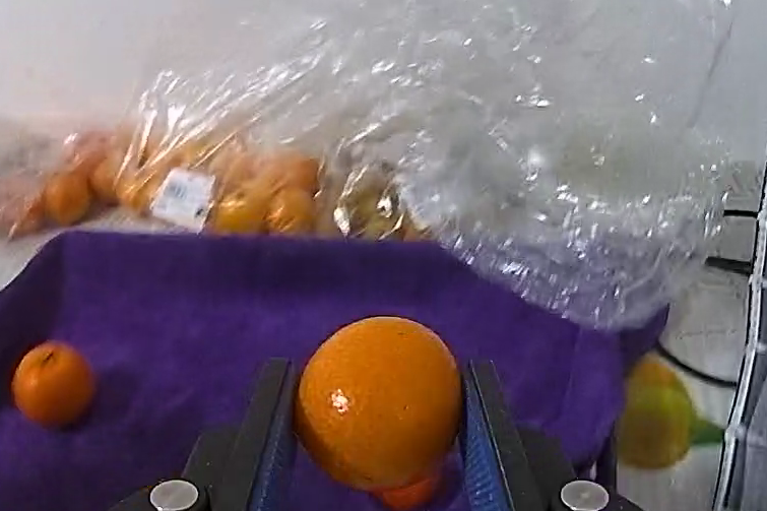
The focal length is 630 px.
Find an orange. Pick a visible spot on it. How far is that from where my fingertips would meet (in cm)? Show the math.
Where the fingertips would meet: pixel (383, 389), depth ≈ 12.9 cm
Orange: pixel (380, 395), depth ≈ 10.3 cm
Ahead = object depth - fingertip depth = 10.3 - 12.9 = -2.6 cm
Right of the fingertips ≈ -0.1 cm
Down from the fingertips ≈ -0.6 cm
Distance = sqrt(ahead^2 + right^2 + down^2) = sqrt((-2.6)^2 + (-0.1)^2 + (-0.6)^2) = 2.7 cm
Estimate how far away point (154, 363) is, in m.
0.313
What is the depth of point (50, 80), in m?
0.542
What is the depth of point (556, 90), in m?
0.310
